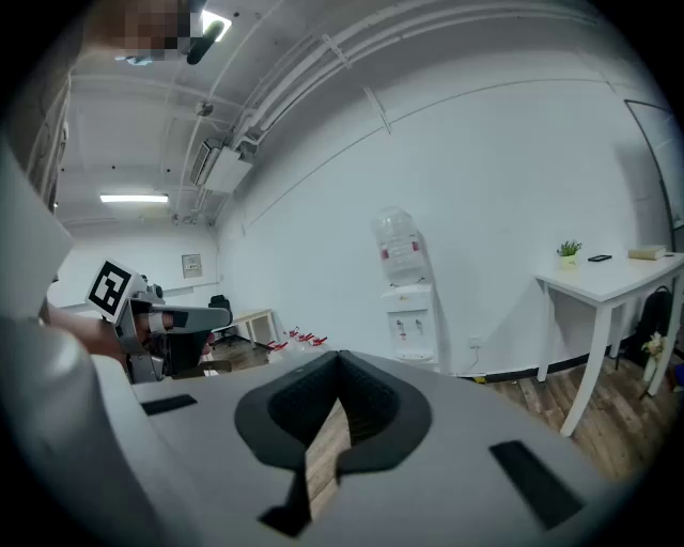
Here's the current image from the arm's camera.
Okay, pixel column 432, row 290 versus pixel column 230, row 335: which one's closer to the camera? pixel column 432, row 290
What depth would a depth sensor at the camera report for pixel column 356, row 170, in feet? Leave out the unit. 4.2
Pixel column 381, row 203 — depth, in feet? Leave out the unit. 4.0
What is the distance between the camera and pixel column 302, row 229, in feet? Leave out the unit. 5.6
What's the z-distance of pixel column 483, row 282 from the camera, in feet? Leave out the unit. 2.8
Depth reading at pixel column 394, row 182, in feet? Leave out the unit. 3.7
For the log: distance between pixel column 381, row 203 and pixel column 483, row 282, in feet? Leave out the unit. 3.1
